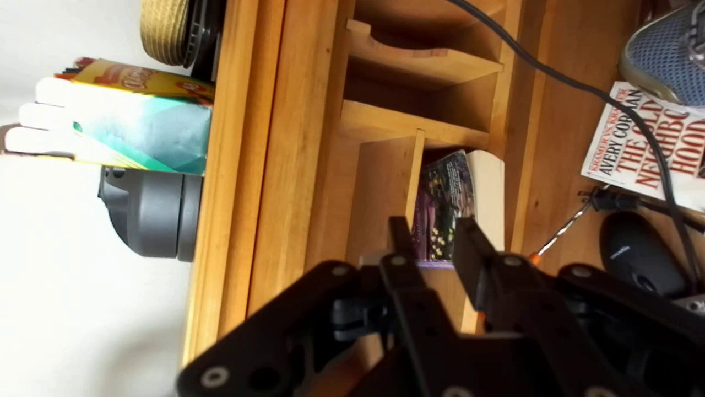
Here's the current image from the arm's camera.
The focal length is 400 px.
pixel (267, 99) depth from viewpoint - 11.7 in
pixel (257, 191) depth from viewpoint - 11.8 in
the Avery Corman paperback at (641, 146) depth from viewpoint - 16.1 in
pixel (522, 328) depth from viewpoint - 3.7 in
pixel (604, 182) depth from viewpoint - 18.2 in
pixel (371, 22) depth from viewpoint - 18.6 in
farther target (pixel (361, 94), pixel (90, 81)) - pixel (361, 94)
